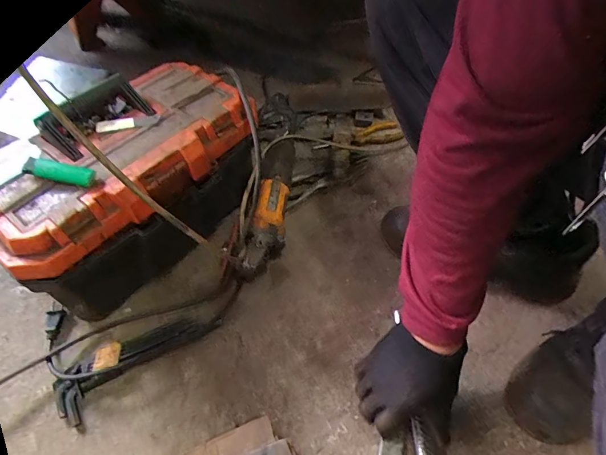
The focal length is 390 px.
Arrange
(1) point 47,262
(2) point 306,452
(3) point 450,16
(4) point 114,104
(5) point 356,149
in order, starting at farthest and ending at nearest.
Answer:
(5) point 356,149, (4) point 114,104, (2) point 306,452, (1) point 47,262, (3) point 450,16

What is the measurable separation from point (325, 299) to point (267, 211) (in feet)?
0.553

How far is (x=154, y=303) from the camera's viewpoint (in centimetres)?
60.5

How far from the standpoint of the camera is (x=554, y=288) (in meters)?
0.585

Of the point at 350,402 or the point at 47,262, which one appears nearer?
the point at 47,262

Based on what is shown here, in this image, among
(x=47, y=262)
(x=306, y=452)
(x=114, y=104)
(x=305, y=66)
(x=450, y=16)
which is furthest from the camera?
(x=305, y=66)

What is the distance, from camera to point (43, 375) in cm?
53.7

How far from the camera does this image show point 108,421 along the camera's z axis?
513mm

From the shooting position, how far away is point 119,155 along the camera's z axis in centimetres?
50.9

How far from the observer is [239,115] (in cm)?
58.0

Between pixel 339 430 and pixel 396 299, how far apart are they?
20.8 centimetres

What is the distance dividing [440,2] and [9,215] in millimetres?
511

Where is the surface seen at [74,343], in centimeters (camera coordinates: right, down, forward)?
(-32.7, 16.6, 56.4)

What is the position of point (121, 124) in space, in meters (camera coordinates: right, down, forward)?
(-0.252, -0.143, 0.548)

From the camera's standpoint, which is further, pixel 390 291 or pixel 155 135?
pixel 390 291

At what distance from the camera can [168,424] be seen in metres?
0.512

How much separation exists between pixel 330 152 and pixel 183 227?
1.298 feet

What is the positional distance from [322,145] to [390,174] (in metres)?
0.152

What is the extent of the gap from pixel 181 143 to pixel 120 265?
182mm

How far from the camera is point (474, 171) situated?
1.025 ft

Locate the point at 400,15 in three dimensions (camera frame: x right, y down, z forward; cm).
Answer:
(9.1, -19.8, 36.8)

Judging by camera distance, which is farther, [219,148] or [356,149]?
[356,149]

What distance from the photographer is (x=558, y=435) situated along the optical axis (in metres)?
0.485
